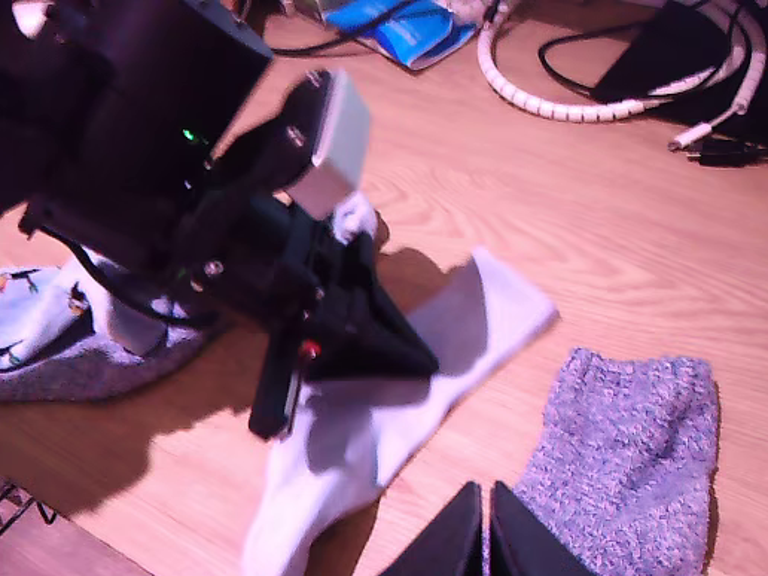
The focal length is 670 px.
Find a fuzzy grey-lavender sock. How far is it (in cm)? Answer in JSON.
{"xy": [615, 480], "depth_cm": 32.5}
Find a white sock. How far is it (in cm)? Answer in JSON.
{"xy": [356, 430], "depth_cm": 35.8}
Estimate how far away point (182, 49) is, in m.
0.245
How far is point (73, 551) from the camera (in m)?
1.183
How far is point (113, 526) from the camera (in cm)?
35.0
